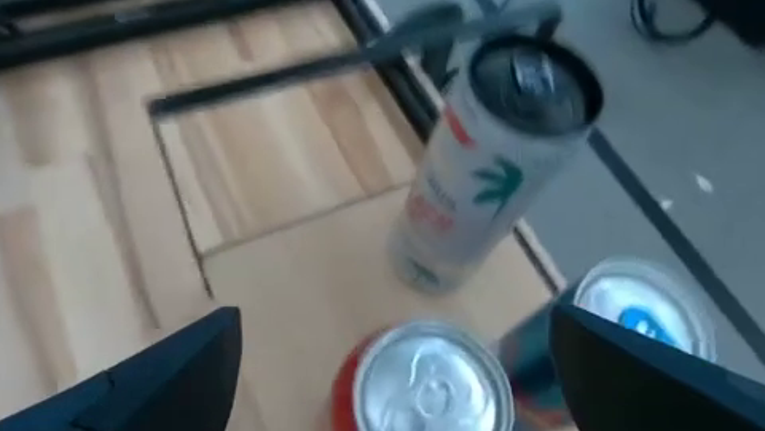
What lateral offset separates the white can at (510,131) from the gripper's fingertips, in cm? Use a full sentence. The lateral move that lines the hand up with the white can at (510,131) is 4.7 centimetres right.
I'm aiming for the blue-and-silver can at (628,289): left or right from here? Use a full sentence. To line up with the blue-and-silver can at (628,289), the gripper must shift right.
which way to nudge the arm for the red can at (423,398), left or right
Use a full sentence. In this image, the red can at (423,398) sits on the gripper's right.
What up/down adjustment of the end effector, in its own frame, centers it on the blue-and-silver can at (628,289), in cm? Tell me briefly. You'd move 2.9 centimetres down.
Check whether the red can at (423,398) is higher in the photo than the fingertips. No.
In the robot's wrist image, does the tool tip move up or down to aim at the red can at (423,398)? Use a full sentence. Per the wrist feed, pointing the jaws at the red can at (423,398) needs a move down.
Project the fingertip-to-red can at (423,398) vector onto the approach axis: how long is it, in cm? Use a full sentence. Looking down the gripper's axis, the fingertips are behind the red can at (423,398) by 4.3 centimetres.
